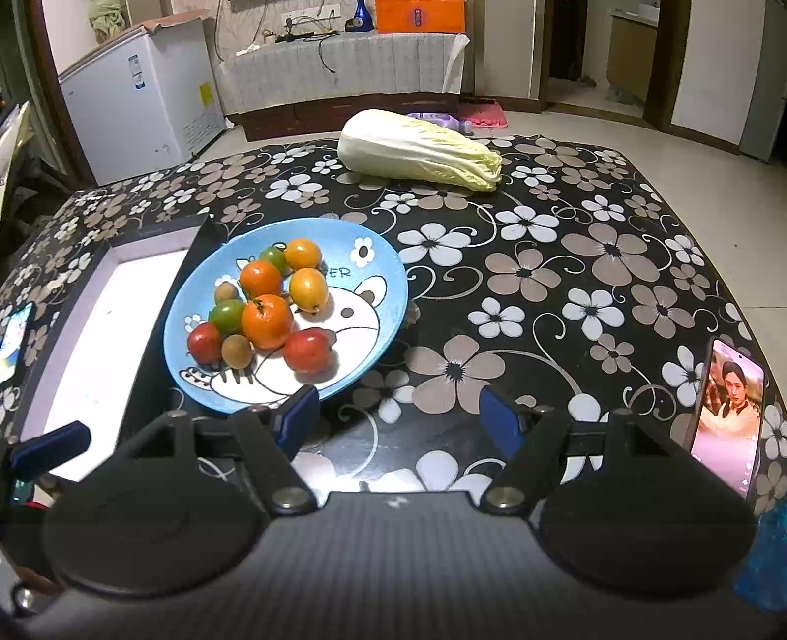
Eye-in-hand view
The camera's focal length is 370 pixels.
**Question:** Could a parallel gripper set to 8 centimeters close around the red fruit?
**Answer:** yes

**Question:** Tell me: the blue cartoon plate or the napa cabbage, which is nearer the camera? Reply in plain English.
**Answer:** The nearer to the camera, of the blue cartoon plate and the napa cabbage, is the blue cartoon plate.

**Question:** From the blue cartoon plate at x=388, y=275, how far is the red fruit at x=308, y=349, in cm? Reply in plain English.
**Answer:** The estimated distance from the red fruit to the blue cartoon plate is 9.5 centimeters.

